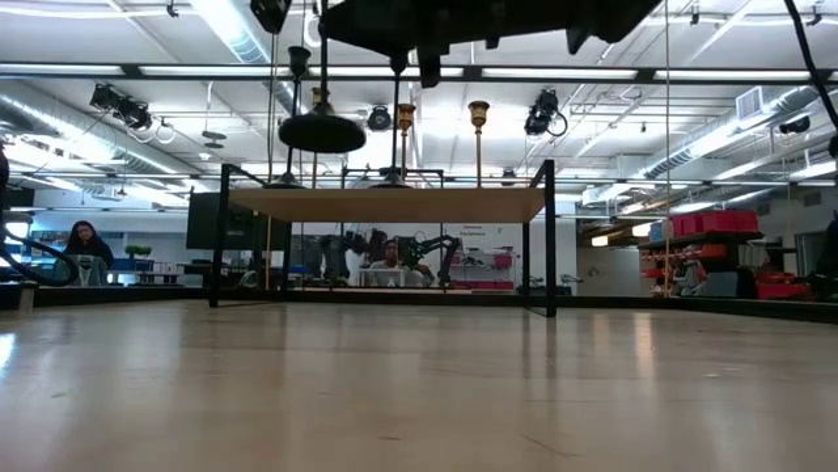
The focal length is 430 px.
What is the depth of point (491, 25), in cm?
33.2
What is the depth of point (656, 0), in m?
0.327
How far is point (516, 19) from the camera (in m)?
0.332
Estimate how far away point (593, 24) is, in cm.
32.8
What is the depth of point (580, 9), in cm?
32.4
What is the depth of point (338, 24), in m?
0.346
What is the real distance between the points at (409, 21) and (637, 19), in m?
0.187
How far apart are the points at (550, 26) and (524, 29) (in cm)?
2.1
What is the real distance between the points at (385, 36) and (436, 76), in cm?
8.4
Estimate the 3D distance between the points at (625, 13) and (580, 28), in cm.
4.9
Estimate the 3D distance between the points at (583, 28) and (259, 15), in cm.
30.1
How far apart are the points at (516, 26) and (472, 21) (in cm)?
3.7
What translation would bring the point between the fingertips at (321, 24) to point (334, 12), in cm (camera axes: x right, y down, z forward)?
1.3, -0.6, -0.8
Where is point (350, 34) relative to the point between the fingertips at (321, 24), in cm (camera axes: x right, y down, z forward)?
2.5, 1.2, -0.6
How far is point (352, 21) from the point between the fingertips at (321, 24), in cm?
3.2
